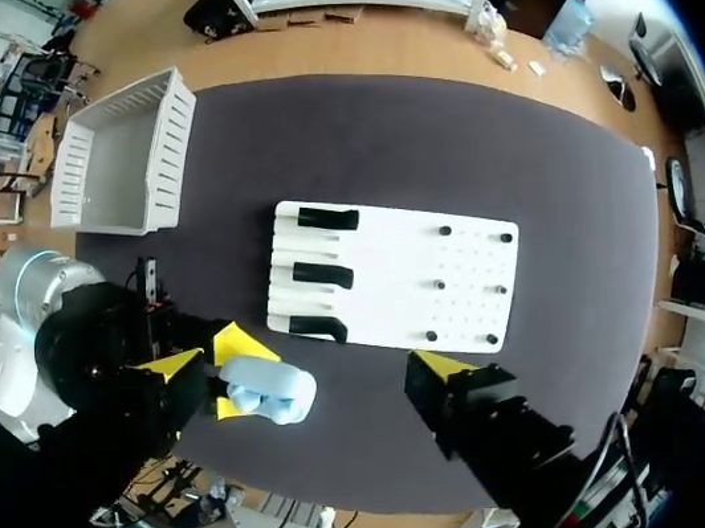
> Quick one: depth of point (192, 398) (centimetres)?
around 8.5 cm
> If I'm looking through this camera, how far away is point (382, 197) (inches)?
around 12.6 in
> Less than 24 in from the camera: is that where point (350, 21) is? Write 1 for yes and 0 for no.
0
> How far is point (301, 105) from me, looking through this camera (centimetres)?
around 32.2 cm
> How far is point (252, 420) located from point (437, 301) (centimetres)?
around 31.1 cm
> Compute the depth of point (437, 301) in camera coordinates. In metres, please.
around 0.313 m
